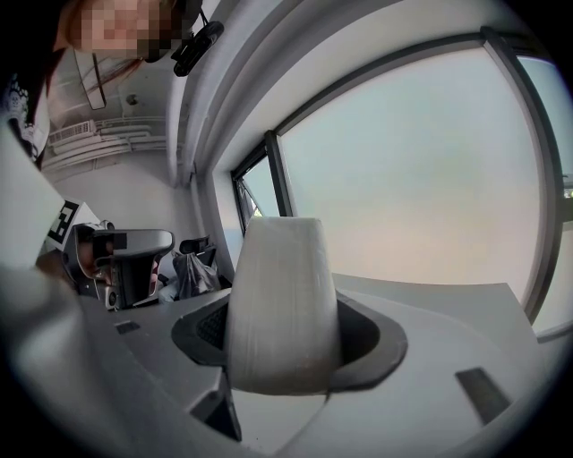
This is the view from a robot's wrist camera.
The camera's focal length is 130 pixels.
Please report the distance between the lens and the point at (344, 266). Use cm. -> 89.9 centimeters
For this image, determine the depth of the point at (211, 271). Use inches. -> 54.1 inches
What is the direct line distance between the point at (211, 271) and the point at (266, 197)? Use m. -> 1.071 meters
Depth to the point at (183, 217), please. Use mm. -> 2105 millimeters
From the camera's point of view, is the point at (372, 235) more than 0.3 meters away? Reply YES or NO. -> YES
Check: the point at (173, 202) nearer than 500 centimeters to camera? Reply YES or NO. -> YES
